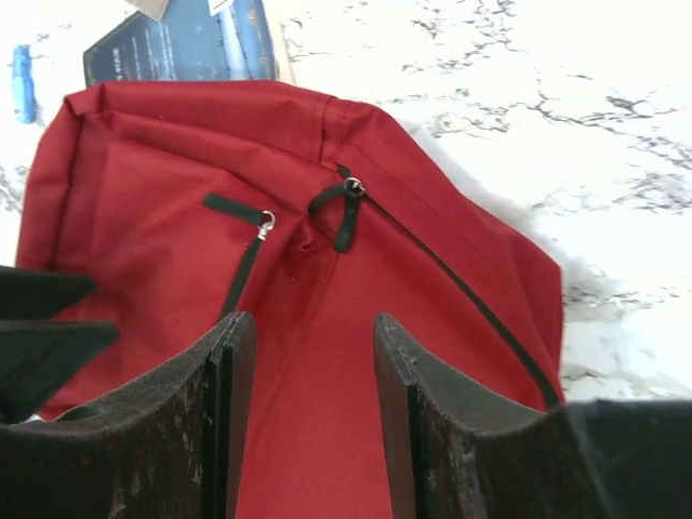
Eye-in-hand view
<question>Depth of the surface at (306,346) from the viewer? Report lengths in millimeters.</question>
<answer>310</answer>
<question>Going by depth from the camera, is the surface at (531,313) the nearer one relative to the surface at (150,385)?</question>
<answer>no</answer>
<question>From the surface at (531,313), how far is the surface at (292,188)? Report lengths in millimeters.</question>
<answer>163</answer>
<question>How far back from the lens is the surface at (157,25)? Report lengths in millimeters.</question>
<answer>393</answer>
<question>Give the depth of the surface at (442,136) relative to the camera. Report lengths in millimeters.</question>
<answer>306</answer>
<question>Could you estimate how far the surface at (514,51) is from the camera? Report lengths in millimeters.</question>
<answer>285</answer>
